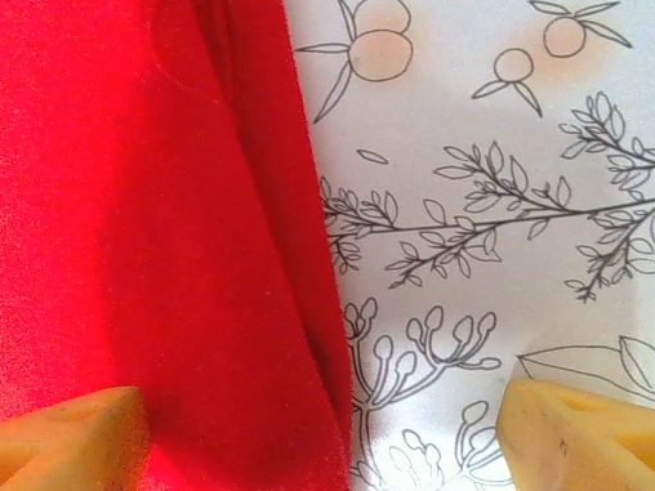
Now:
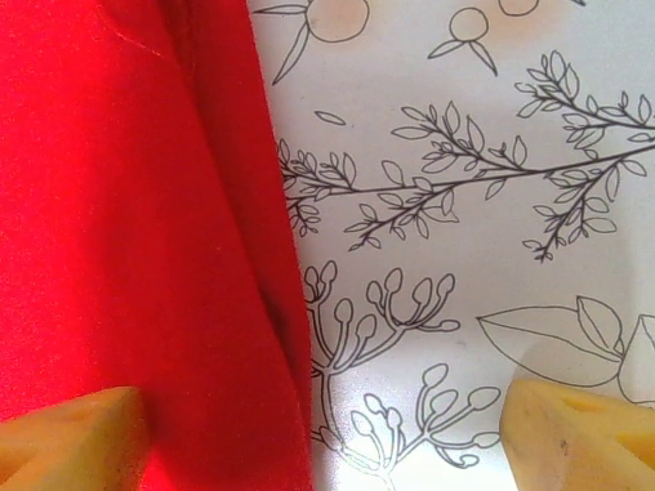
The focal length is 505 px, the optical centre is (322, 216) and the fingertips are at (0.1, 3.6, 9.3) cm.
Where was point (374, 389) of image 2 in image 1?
[413, 425]
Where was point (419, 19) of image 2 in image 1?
[463, 60]
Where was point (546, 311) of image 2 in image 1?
[588, 350]
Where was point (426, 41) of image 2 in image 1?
[470, 81]
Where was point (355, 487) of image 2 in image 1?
out of view
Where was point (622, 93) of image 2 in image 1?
out of view
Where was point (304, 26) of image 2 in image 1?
[347, 65]
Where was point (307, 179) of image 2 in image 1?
[348, 217]
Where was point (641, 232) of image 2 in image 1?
out of view
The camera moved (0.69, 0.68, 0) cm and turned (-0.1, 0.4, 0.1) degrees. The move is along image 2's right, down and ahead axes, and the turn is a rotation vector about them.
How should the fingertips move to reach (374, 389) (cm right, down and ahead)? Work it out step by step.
In image 1: (413, 425)
Lens distortion: small
Without the rotation = (413, 425) rotated by (0.1, -0.4, -0.1) degrees = (410, 424)
Parallax in x = 410 - 374 = 36 px
Pixels from centre = 410 - 322 = 88 px
Depth = (focal length * move right - pixels from centre * move ahead) / parallax = (505 * 0.69 - 88 * 0) / 36 = (348.45 - 0) / 36 = 348.45 / 36 = 9.7 cm
Right of the camera = (x - centre x) * depth / focal length = (374 - 322) * 9.7 / 505 = 1.0 cm
Down from the camera = (y - centre y) * depth / focal length = (389 - 216) * 9.7 / 505 = 3.3 cm
Offset = (right, down, depth) - fingertips = (1.0, 3.3, 9.7) - (0.1, 3.6, 9.3) = (0.9, -0.3, 0.4) cm
Between the fingers? yes
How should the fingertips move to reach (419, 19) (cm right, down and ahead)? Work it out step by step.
In image 1: (463, 60)
Lens distortion: small
Without the rotation = (463, 60) rotated by (0.1, -0.4, -0.1) degrees = (459, 59)
Parallax in x = 459 - 419 = 40 px
Pixels from centre = 459 - 322 = 137 px
Depth = (focal length * move right - pixels from centre * move ahead) / parallax = (505 * 0.69 - 137 * 0) / 40 = (348.45 - 0) / 40 = 348.45 / 40 = 8.7 cm
Right of the camera = (x - centre x) * depth / focal length = (419 - 322) * 8.7 / 505 = 1.7 cm
Down from the camera = (y - centre y) * depth / focal length = (19 - 216) * 8.7 / 505 = -3.4 cm
Offset = (right, down, depth) - fingertips = (1.7, -3.4, 8.7) - (0.1, 3.6, 9.3) = (1.6, -7.0, -0.6) cm
Between the fingers? no
